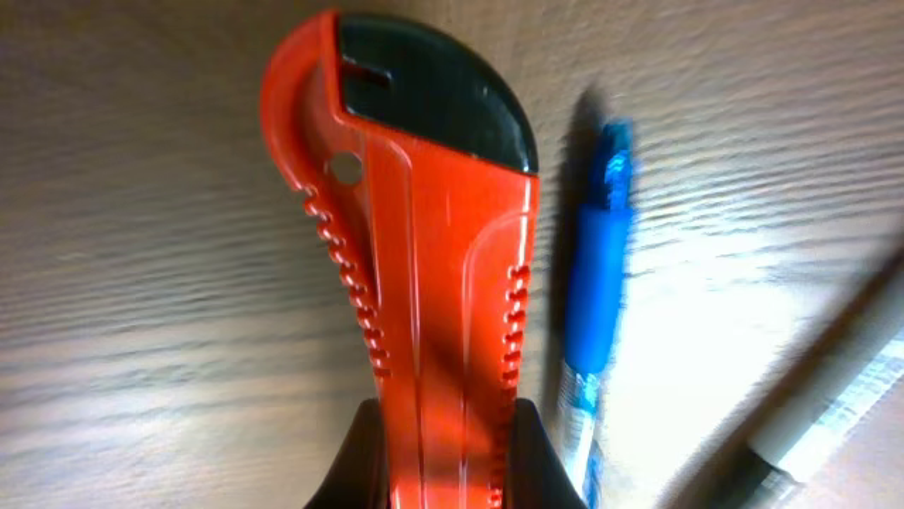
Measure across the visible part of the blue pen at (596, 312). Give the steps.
Actual span: about 1.1 cm
Edges: (569, 309), (618, 315)
Span in the image = sqrt((618 - 569)^2 + (315 - 309)^2) = 49 px
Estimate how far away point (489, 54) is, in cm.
8.8
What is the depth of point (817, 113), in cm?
9.5
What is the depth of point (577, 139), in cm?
9.6
